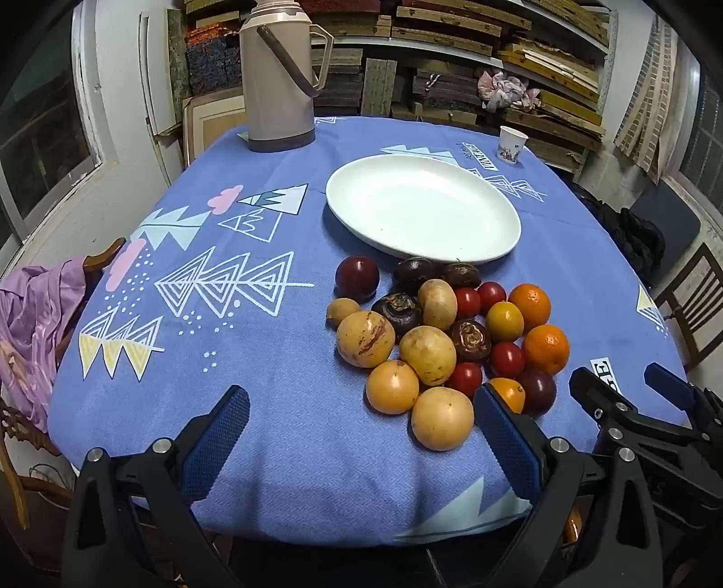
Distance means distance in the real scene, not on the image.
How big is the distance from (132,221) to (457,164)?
1.448m

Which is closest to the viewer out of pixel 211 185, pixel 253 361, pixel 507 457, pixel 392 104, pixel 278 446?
pixel 507 457

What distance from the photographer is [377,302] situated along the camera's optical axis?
0.239 meters

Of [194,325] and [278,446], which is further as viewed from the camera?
[194,325]

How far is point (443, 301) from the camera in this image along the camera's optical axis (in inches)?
8.62

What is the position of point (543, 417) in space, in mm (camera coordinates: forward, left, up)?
(189, -155, -94)

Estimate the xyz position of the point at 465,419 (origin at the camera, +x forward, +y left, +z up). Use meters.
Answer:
(0.164, -0.068, -0.074)

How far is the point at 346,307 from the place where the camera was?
22.8cm

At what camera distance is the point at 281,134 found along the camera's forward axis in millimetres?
482

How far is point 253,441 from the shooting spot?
17.6 centimetres

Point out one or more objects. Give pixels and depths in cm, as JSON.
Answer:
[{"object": "empty white oval plate", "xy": [423, 208], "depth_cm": 36.0}, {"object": "paper cup", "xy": [511, 144], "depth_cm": 50.4}, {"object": "tall beige thermos", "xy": [278, 77], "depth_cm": 37.9}]

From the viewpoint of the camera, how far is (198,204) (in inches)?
14.46

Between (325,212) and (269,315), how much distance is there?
0.570 feet

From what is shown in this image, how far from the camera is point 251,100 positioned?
42.0 centimetres

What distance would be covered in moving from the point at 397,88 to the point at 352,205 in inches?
67.70

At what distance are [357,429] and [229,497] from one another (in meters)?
0.110

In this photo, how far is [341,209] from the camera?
1.056 feet

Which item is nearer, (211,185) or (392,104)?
(211,185)
